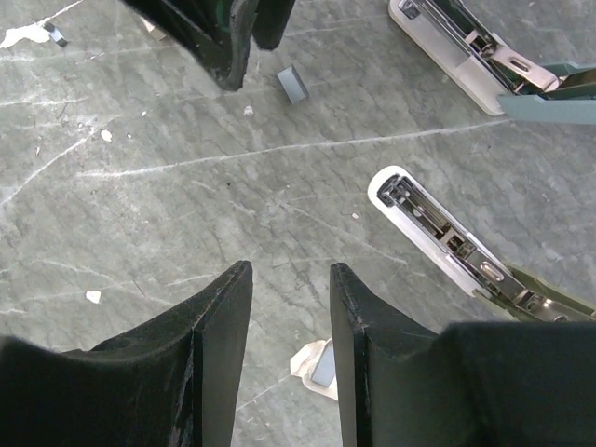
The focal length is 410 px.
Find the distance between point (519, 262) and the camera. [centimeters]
Approximately 26.8 cm

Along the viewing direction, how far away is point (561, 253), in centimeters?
Approximately 26.8 cm

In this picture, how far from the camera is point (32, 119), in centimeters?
Approximately 26.7 cm

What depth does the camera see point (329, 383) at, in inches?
Approximately 10.5 in

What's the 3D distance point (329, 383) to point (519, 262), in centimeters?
Approximately 15.1 cm

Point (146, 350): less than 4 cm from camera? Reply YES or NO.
NO

